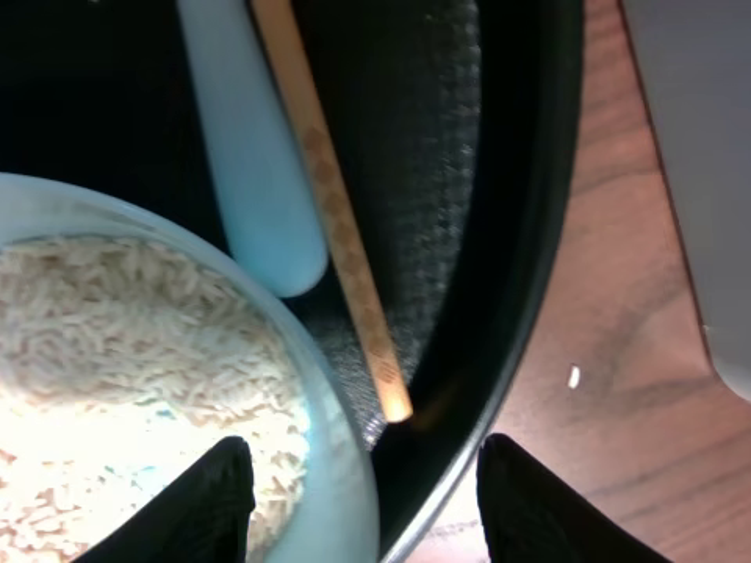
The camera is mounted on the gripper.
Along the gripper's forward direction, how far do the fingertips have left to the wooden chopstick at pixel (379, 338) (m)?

I'd say 0.04 metres.

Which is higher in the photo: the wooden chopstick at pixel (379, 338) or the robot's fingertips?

The wooden chopstick at pixel (379, 338) is higher in the photo.

